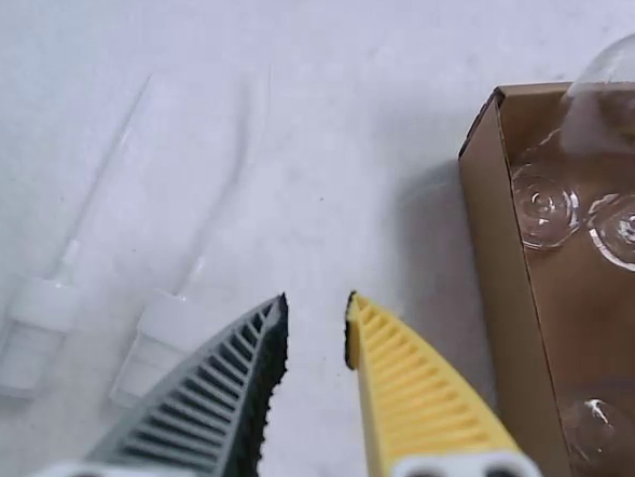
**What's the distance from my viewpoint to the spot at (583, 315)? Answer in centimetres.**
Along the camera's viewing axis, the spot at (583, 315) is 20.3 centimetres out.

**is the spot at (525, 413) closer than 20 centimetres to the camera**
yes

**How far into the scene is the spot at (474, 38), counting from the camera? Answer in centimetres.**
The spot at (474, 38) is at a depth of 25.4 centimetres.

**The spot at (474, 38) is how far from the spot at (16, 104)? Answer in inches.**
distance from the spot at (16, 104) to the spot at (474, 38) is roughly 9.0 inches

